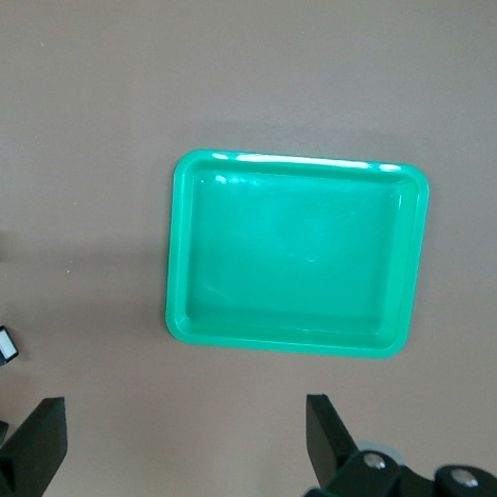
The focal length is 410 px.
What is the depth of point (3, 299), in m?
0.594
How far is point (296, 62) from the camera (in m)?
0.531
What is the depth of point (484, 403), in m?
0.591
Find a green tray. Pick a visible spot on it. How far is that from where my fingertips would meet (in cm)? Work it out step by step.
Where the fingertips would meet: pixel (186, 402), depth ≈ 16.4 cm
Green tray: pixel (296, 250), depth ≈ 56.8 cm
Ahead = object depth − fingertip depth = 56.8 − 16.4 = 40.4 cm
Right of the fingertips ≈ 12.7 cm
Down from the fingertips ≈ -6.6 cm
Straight-line distance = √(ahead² + right² + down²) = √(40.4² + 12.7² + (-6.6)²) = 42.9 cm
